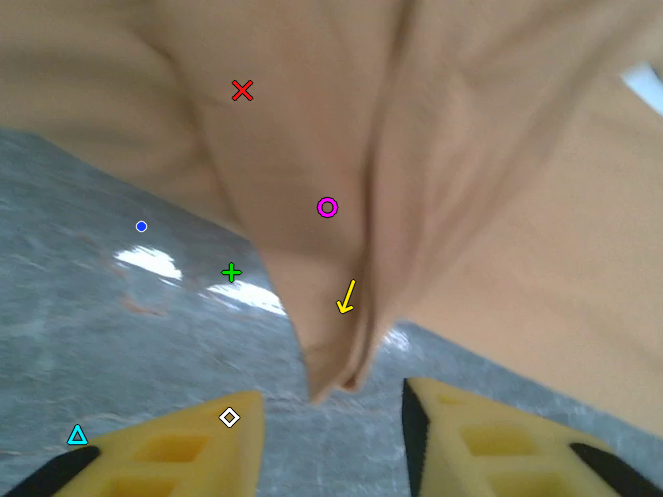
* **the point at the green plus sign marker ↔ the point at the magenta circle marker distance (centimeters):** 3.7
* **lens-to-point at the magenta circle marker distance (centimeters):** 12.8
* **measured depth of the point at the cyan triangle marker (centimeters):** 13.8
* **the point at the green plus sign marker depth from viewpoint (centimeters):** 13.0
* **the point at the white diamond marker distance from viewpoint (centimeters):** 7.5
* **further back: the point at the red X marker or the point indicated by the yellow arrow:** point indicated by the yellow arrow
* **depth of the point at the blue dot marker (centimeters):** 11.9
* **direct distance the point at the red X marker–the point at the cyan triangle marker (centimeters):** 12.7
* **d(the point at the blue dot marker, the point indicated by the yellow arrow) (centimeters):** 7.0
